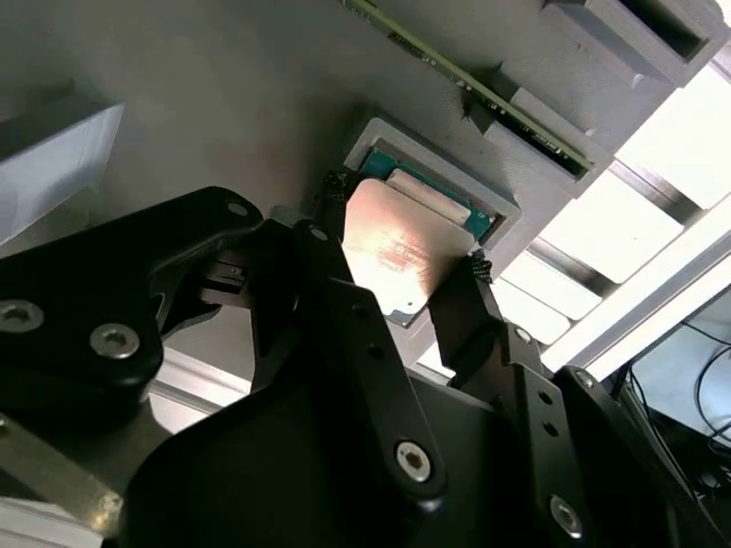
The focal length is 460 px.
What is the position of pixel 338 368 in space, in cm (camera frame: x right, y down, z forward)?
(-0.4, 1.6, 7.6)

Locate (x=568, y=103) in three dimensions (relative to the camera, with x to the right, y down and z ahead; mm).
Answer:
(62, -51, 136)

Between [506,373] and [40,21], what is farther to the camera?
[40,21]

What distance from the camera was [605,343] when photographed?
7.93 inches

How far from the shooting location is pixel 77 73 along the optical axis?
13.6 centimetres

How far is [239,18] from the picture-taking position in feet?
0.416

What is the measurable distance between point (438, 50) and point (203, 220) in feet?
0.273

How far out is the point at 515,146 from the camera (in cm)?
12.2

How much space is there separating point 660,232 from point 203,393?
0.701 feet

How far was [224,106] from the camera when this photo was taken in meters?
0.140

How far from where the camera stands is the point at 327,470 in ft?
0.211

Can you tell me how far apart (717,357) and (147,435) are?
1.457m

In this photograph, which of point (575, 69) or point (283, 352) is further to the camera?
point (575, 69)

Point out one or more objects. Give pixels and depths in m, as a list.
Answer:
- grey fixture (206, 93): 0.138 m
- cpu (395, 258): 0.147 m

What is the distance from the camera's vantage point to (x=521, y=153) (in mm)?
124

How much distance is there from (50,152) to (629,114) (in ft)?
0.546

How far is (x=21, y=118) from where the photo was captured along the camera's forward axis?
4.52 inches
